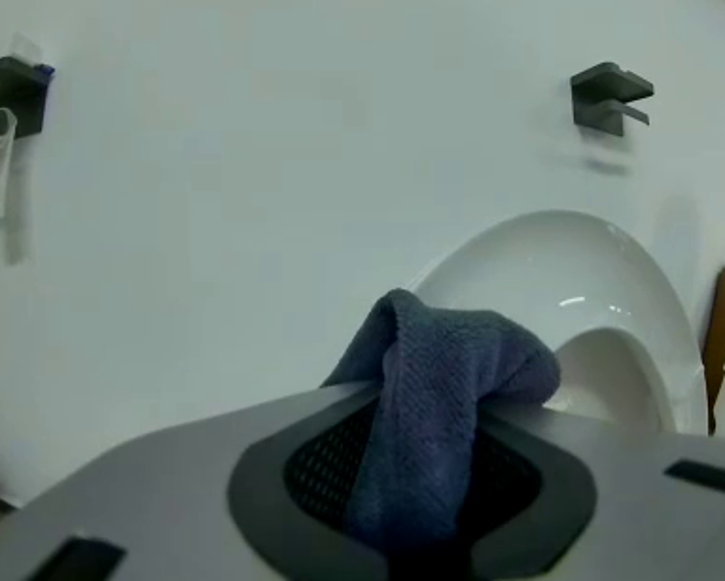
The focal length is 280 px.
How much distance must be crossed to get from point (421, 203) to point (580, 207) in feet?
1.09

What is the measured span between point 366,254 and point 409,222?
0.258 ft

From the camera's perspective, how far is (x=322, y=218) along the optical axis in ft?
1.25

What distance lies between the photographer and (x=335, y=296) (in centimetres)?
41.1

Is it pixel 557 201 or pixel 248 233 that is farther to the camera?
pixel 557 201

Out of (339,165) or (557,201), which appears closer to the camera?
(339,165)

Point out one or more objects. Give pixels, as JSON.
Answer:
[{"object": "cloth", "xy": [438, 381]}]

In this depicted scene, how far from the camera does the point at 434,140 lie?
0.37 meters

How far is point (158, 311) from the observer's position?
385 mm

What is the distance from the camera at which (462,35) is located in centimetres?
33.0

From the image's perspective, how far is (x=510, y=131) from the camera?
38.1 cm

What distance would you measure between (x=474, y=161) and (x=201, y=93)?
1.355ft

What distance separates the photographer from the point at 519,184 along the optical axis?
406mm

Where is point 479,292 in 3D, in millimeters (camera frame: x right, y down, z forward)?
(59, 2, 137)

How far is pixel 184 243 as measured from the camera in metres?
0.37

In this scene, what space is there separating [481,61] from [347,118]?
25.1 cm

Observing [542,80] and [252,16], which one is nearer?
[252,16]

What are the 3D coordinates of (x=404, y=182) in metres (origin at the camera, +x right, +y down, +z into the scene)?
(0.058, -0.154, 0.383)
